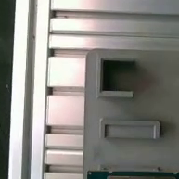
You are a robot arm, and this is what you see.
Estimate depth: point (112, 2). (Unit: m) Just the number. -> 0.381
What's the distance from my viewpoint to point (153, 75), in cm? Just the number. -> 37.1
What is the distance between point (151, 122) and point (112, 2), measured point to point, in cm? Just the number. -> 13.1
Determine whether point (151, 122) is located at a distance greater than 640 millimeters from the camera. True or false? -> false
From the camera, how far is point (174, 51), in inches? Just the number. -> 14.6
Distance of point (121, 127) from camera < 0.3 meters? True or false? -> false
